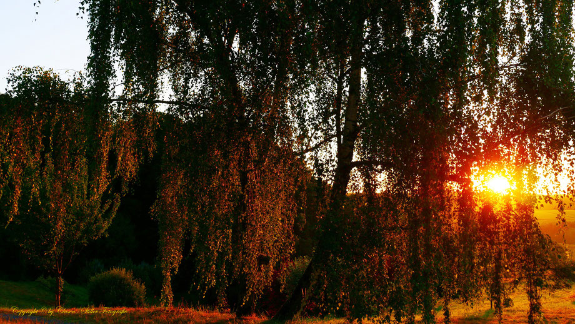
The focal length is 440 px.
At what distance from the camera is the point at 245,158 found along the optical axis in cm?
824

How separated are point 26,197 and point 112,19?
1279 centimetres

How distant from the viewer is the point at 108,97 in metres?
8.05

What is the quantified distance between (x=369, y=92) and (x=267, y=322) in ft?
21.5

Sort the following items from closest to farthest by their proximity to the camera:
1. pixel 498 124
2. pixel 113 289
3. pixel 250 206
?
pixel 498 124, pixel 250 206, pixel 113 289

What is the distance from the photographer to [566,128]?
7.25 meters

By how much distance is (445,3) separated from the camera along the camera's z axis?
5.73 meters

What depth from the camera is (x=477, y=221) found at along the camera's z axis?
6184mm

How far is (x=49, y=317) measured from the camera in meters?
11.8

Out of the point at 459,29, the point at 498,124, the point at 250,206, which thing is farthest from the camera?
the point at 250,206

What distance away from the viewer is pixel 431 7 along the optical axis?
6555 mm

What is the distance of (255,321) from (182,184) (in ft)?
13.9

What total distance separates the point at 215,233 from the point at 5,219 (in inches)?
754

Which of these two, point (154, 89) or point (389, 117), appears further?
point (154, 89)

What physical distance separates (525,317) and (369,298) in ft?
32.8

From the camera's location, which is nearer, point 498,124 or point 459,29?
point 459,29

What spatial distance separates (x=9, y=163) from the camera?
833 cm

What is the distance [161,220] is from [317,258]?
4311 mm

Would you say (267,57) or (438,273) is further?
(267,57)

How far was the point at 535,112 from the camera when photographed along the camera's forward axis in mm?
7328

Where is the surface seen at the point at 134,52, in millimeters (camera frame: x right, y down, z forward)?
(-2782, -1989, 8039)

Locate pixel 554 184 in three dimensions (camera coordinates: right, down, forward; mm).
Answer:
(4328, 360, 7199)

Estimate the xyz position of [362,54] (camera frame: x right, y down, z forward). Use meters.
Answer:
(1.08, -1.54, 6.35)
